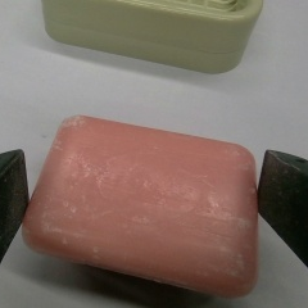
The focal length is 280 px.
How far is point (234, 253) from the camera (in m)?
0.073
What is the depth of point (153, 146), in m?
0.089
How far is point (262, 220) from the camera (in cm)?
10.9
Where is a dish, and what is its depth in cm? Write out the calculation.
Location: (155, 28)
Opposite edges: (50, 37), (249, 37)
Span in pixels = 249 − 50 = 199 px
Real span ≈ 11.3 cm
Distance = focal length × real span ÷ span in pixels = 280 × 11.3 ÷ 199 = 15.9 cm
